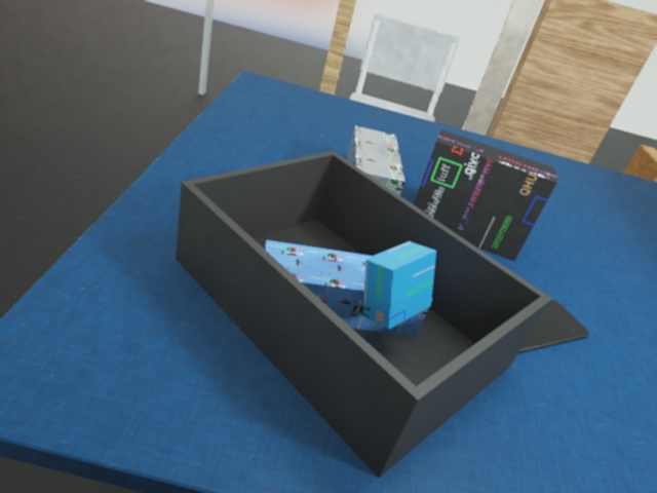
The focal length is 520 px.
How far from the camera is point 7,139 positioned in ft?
8.079

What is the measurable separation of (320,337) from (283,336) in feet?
0.204

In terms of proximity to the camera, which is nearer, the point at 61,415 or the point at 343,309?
the point at 61,415

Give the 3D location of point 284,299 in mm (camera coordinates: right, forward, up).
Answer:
(-45, 542, -55)

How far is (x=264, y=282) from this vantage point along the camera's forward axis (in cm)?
56.1

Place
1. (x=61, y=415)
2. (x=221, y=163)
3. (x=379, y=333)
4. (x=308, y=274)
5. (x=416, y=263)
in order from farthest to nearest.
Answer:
(x=221, y=163) → (x=379, y=333) → (x=308, y=274) → (x=416, y=263) → (x=61, y=415)

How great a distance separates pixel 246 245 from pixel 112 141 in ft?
7.844

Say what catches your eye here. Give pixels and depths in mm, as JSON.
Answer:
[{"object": "box", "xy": [485, 193], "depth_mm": 850}]

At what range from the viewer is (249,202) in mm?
724

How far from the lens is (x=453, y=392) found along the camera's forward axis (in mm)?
522

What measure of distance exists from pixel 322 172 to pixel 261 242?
0.143 metres

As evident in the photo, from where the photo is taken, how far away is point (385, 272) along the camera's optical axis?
21.51 inches

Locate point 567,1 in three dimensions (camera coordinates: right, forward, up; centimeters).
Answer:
(102.8, 226.0, 105.5)

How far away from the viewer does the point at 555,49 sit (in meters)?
2.370

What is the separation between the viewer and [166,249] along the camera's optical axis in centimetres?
71.5

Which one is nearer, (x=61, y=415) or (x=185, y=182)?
(x=61, y=415)

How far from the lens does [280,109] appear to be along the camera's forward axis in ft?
3.970

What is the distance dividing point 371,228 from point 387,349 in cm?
19.9
